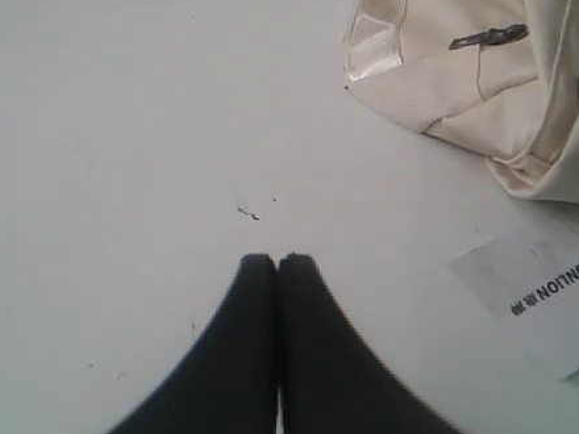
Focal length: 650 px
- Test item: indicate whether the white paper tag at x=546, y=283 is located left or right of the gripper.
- Right, no doubt.
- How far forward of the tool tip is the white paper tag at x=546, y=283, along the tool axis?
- 14.6cm in the pointing direction.
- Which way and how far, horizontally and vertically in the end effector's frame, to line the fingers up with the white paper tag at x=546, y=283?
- It's 12.2cm to the right and 9.3cm down.
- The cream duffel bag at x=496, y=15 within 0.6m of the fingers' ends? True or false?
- true
